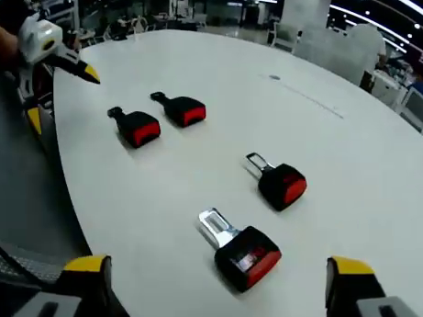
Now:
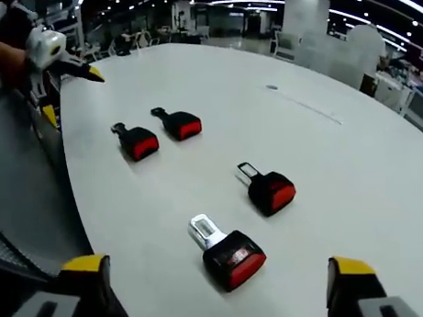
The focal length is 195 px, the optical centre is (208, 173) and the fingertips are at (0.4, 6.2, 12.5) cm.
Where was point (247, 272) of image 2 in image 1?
[263, 271]
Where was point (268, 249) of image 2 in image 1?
[282, 246]
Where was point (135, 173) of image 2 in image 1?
[135, 161]
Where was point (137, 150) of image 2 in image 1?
[136, 135]
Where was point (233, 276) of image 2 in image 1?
[250, 275]
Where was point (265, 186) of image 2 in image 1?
[278, 180]
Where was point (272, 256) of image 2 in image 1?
[286, 254]
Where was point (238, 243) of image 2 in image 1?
[253, 240]
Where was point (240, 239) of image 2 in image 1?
[256, 236]
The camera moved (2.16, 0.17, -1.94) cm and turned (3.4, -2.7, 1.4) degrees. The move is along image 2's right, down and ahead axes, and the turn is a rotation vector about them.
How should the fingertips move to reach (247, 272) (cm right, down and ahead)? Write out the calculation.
Match in image 1: (263, 271)
Lens distortion: too large to triangulate
Estimated depth ≈ 16.4 cm
Right of the camera ≈ 3.6 cm
Down from the camera ≈ 9.2 cm
From the fingertips = (right, down, depth) - fingertips = (3.6, 9.2, 16.4) - (0.4, 6.2, 12.5) = (3.2, 3.0, 3.9) cm
Between the fingers? no
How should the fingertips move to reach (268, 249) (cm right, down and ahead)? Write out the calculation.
Match in image 1: (282, 246)
Lens distortion: too large to triangulate
Estimated depth ≈ 20.2 cm
Right of the camera ≈ 6.8 cm
Down from the camera ≈ 8.6 cm
From the fingertips = (right, down, depth) - fingertips = (6.8, 8.6, 20.2) - (0.4, 6.2, 12.5) = (6.4, 2.4, 7.7) cm
Between the fingers? no
